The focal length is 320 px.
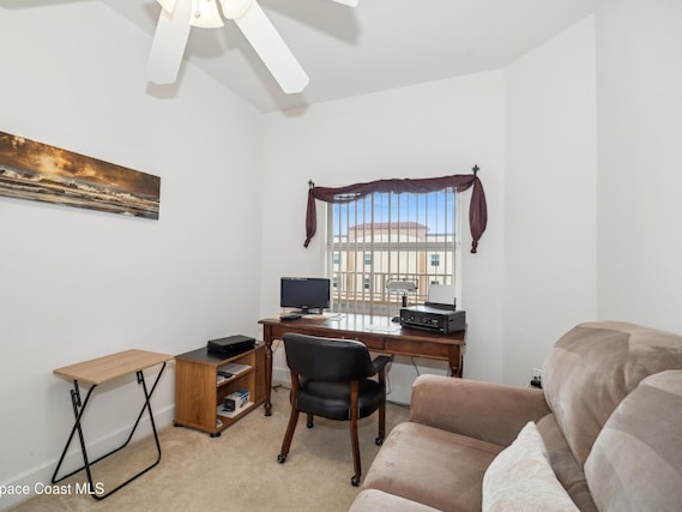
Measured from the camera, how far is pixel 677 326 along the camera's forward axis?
136 cm

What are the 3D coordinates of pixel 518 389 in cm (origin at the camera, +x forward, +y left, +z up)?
(161, -85, -64)

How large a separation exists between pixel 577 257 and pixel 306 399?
2.00m

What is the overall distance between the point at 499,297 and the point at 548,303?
0.42 m

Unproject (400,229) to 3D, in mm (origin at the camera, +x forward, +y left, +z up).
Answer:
(3132, -561, 250)

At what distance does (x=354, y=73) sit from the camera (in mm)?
2887

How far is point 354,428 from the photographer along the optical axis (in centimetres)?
193

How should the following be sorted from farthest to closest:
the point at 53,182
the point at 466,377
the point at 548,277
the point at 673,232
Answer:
the point at 466,377 > the point at 548,277 > the point at 53,182 > the point at 673,232

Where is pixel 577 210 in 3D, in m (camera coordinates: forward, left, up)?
(2.25, -1.57, 0.30)

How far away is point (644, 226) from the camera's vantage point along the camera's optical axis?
5.30 feet

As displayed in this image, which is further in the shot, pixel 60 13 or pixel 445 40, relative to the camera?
pixel 445 40

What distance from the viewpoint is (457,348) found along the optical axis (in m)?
2.23

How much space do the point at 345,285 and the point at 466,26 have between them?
7.61ft

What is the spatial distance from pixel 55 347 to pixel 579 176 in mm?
3422

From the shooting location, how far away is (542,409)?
1.49m

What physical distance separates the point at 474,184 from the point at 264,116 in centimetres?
238

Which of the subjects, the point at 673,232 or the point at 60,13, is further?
the point at 60,13

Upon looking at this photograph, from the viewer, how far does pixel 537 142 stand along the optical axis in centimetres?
252

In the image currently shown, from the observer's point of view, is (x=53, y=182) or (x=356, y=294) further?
(x=356, y=294)

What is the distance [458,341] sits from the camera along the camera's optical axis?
88.1 inches

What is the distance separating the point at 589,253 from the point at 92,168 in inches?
126

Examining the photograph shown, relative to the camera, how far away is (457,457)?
53.3 inches

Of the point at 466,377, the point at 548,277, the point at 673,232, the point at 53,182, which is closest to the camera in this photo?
the point at 673,232
